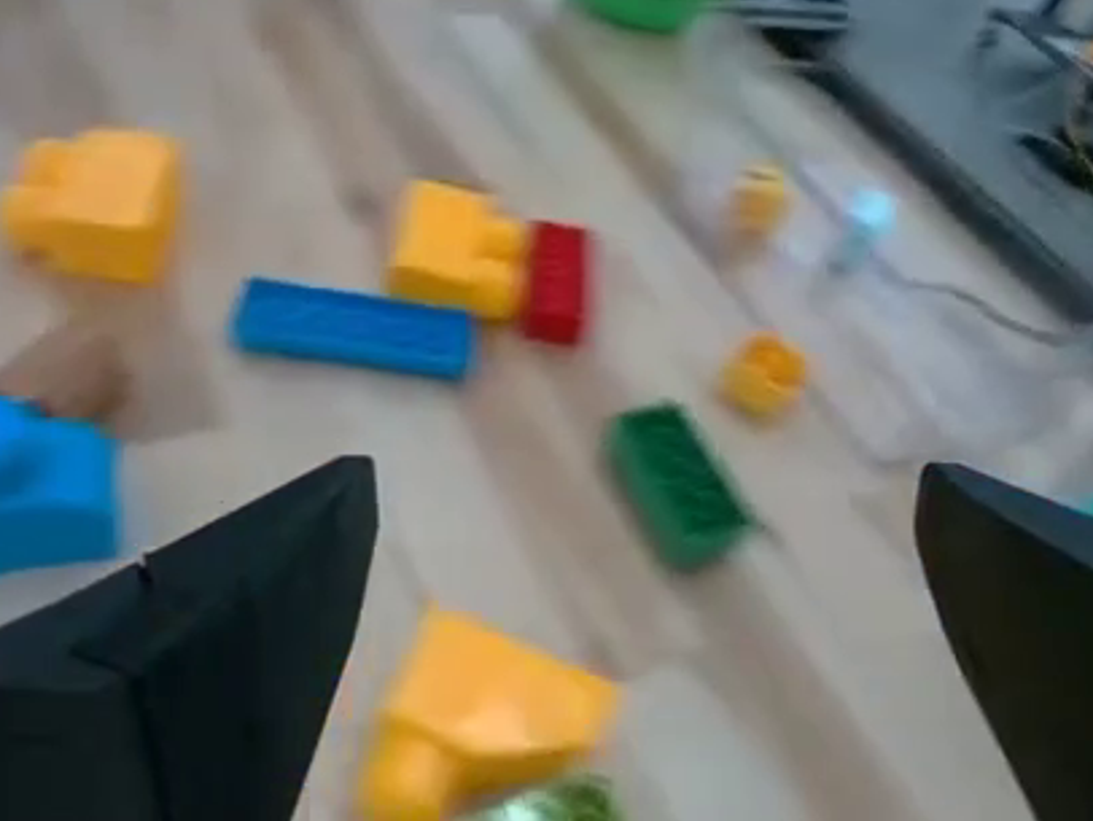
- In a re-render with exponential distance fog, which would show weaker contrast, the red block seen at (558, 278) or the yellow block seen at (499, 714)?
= the red block
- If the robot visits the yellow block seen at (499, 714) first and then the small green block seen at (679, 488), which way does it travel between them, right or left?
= right
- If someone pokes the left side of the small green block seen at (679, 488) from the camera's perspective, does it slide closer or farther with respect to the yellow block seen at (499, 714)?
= farther
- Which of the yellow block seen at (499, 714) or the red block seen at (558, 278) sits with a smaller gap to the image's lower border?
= the yellow block
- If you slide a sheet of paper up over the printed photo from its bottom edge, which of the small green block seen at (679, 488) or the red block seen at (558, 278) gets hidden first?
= the small green block
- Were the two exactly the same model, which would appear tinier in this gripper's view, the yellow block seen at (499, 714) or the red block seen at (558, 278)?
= the red block
